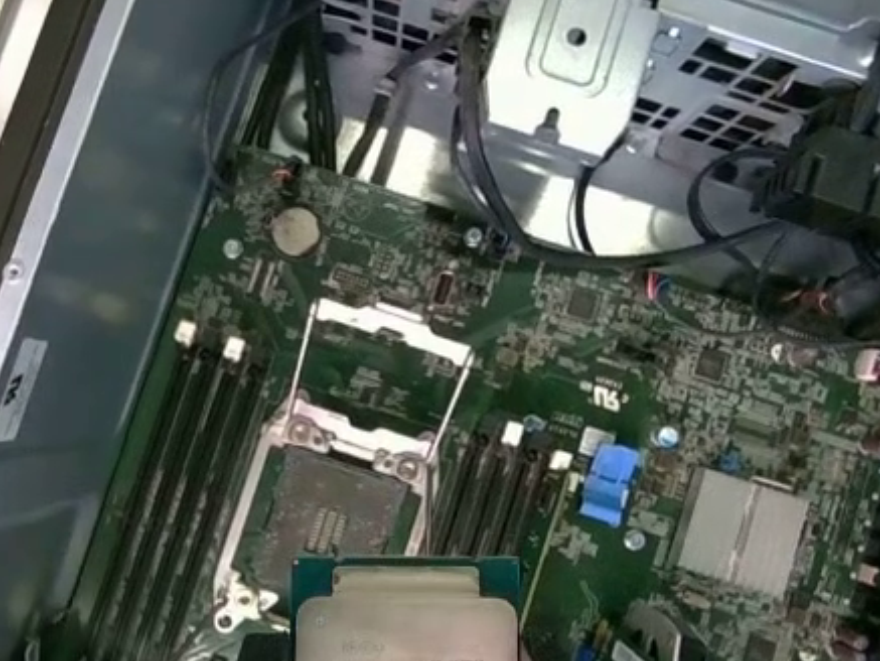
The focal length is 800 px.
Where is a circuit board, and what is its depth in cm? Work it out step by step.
Pixel: (578, 363)
Edge pixels: (139, 401), (838, 622)
Size in the image = sqrt((838 - 139)**2 + (622 - 401)**2) = 733 px
Actual size ~ 29.9 cm
Distance from the camera = focal length * actual size / size in the image = 800 * 29.9 / 733 = 32.6 cm
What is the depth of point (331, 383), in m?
0.33
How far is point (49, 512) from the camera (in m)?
0.28
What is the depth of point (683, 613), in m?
0.32
